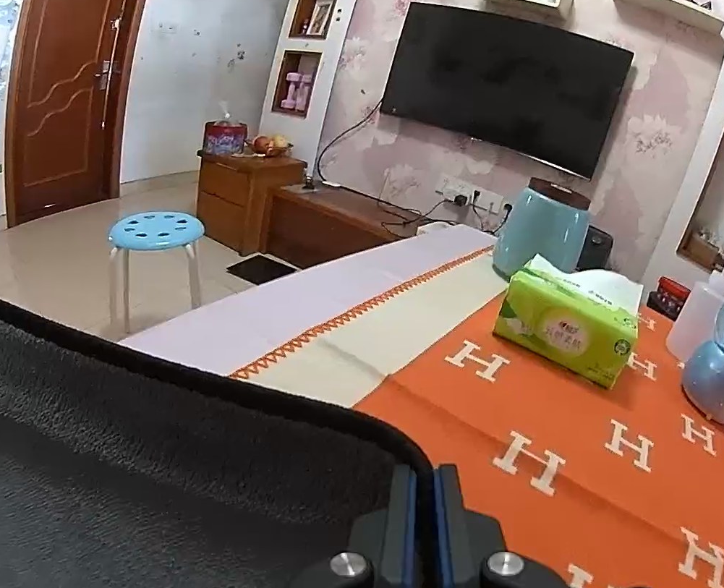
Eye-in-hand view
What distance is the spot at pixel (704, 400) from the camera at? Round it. 0.4 meters.
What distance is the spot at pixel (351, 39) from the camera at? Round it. 2.2 meters.
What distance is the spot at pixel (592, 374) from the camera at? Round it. 0.4 meters.
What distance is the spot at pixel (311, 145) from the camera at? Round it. 2.4 meters.
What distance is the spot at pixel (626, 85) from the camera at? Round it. 1.5 meters.
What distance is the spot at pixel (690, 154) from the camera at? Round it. 1.4 meters.
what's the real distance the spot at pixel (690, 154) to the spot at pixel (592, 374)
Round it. 1.7 meters.
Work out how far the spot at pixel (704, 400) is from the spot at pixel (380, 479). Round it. 0.4 meters.
